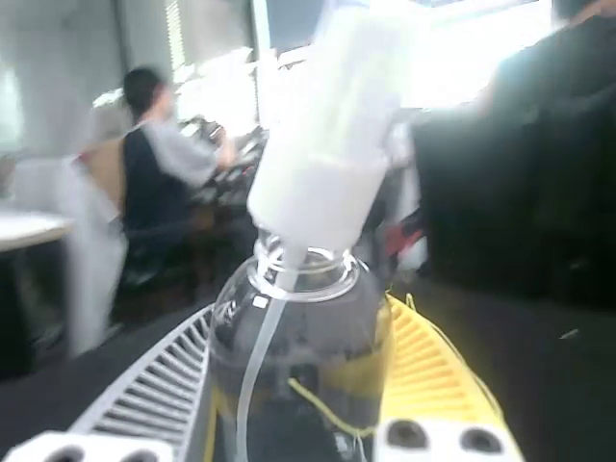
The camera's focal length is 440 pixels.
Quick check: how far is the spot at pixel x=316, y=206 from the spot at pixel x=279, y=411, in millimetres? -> Around 45 millimetres.
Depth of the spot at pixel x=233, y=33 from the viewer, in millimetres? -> 2769 millimetres.
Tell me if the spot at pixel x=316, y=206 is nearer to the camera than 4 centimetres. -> no
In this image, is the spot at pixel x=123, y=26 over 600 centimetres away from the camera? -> no
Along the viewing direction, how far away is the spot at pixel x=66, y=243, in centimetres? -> Maybe 115.5 centimetres.
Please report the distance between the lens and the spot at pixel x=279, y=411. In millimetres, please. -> I'd estimate 93 millimetres.
